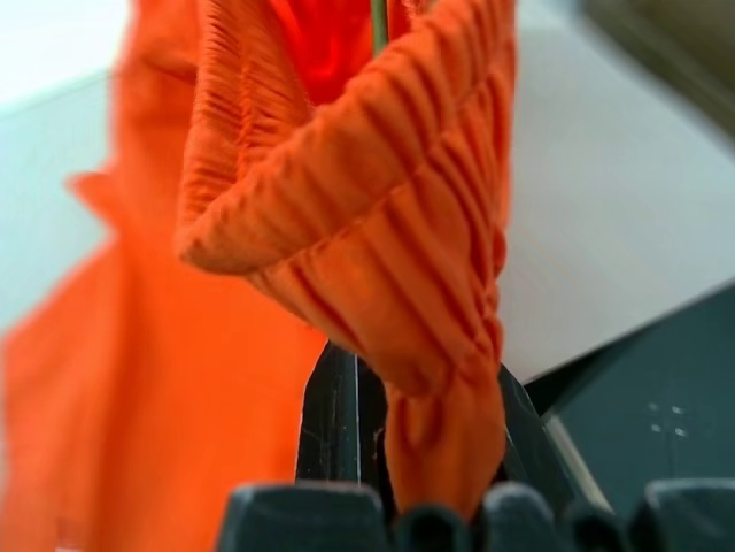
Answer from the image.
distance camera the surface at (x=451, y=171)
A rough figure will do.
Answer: 8 cm
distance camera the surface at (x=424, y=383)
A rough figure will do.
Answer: 7 cm
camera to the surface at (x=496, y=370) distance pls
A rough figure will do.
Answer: 7 cm
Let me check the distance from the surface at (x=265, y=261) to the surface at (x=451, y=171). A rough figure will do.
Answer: 3 cm
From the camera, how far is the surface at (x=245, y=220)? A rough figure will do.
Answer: 7 cm
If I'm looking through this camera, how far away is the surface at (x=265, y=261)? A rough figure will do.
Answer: 8 cm
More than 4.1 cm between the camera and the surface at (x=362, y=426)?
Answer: yes
